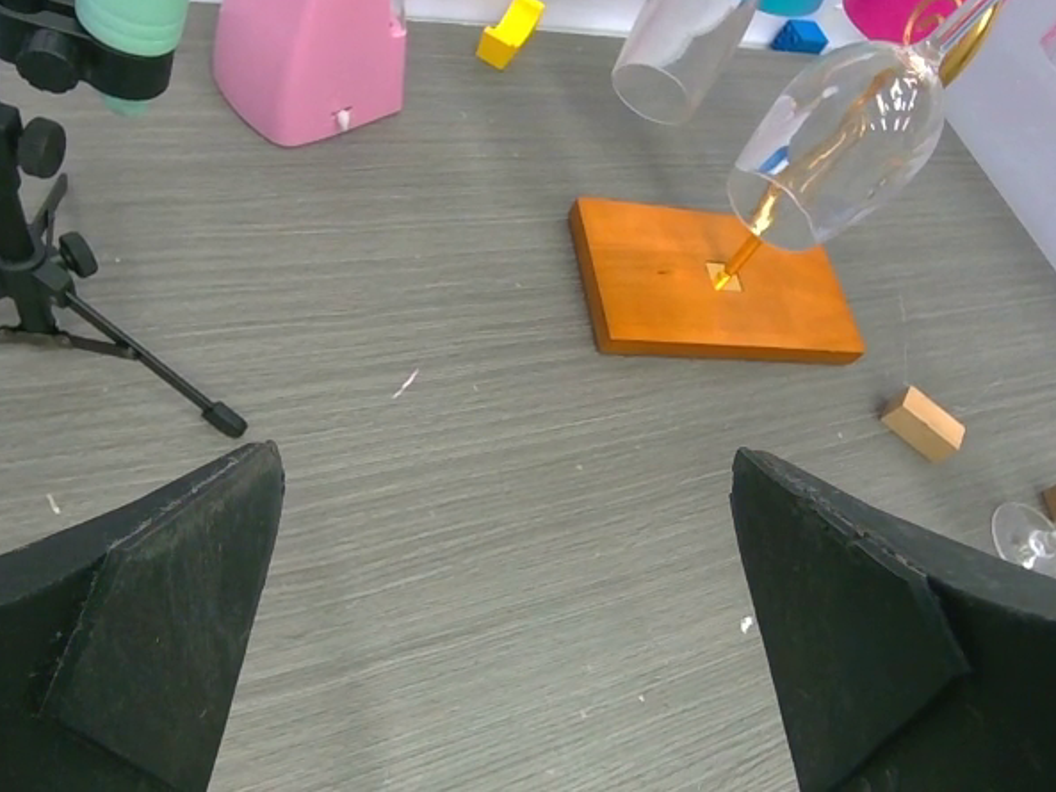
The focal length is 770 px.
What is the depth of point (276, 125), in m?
0.50
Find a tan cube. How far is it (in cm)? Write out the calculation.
Location: (914, 417)
Edge pixels: (894, 401), (957, 450)
Size in pixels = √((957 − 894)² + (450 − 401)²) = 80 px
True size ≈ 5.6 cm
Distance from the camera = focal length × true size ÷ size in pixels = 770 × 5.6 ÷ 80 = 53.9 cm
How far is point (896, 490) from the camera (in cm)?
53.3
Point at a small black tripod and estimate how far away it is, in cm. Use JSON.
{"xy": [6, 16], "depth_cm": 23.3}
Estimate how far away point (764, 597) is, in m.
0.13
